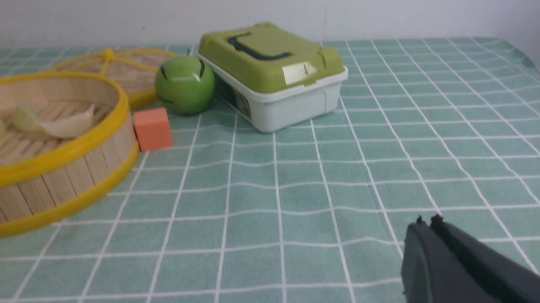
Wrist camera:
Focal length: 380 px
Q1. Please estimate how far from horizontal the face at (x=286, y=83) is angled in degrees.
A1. 69 deg

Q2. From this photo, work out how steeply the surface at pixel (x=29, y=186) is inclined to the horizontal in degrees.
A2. 86 deg

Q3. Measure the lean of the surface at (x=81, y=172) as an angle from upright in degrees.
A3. 2 deg

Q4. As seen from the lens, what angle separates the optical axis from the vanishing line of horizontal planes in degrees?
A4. 34 deg

